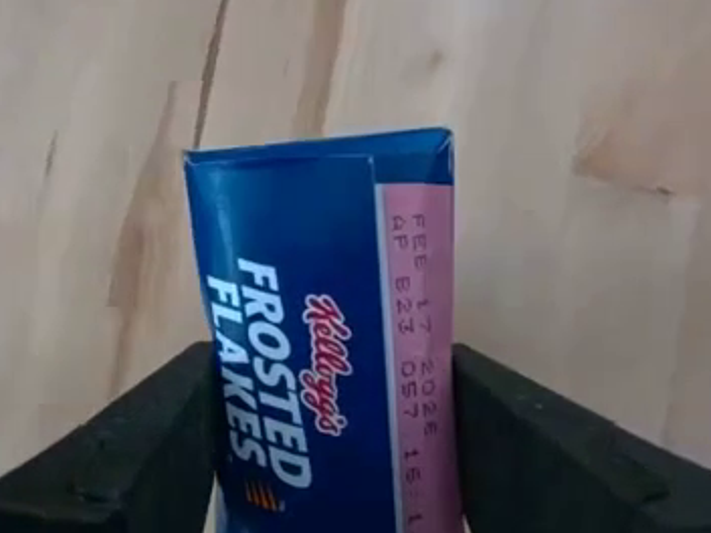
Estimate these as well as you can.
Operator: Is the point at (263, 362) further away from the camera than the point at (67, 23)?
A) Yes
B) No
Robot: B
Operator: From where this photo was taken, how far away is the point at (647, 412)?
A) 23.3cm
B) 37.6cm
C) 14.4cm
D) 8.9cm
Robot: A
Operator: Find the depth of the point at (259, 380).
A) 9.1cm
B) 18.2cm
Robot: A
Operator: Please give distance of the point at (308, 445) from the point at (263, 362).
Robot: 1.3cm
